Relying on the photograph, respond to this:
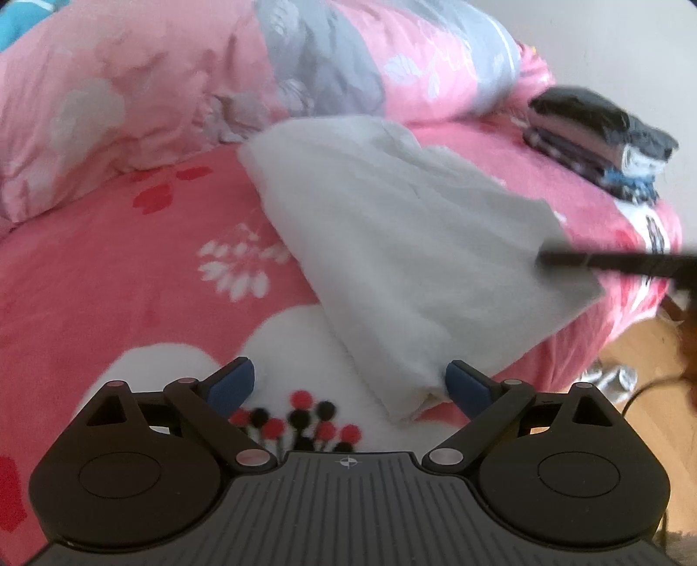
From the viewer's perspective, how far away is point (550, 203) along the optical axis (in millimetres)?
323

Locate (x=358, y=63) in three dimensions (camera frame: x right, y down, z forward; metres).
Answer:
(0.011, -0.294, 0.355)

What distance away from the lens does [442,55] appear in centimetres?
40.1

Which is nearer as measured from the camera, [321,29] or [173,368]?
[173,368]

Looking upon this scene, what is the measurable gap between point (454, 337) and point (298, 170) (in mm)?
145

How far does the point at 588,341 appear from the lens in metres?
0.202

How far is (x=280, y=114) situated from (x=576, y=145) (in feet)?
1.550

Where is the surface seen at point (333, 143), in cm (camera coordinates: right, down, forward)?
(-1.3, -10.9, 22.9)

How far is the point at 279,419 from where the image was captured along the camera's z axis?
135mm

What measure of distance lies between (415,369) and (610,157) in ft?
1.592

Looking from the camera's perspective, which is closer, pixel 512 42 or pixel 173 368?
pixel 173 368

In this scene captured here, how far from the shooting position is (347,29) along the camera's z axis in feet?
1.077

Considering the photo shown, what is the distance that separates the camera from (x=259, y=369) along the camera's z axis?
0.505 ft

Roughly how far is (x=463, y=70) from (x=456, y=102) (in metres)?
0.065

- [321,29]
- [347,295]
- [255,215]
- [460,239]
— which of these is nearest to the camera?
[347,295]

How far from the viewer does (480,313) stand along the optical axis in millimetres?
159

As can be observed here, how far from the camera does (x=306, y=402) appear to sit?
0.470ft
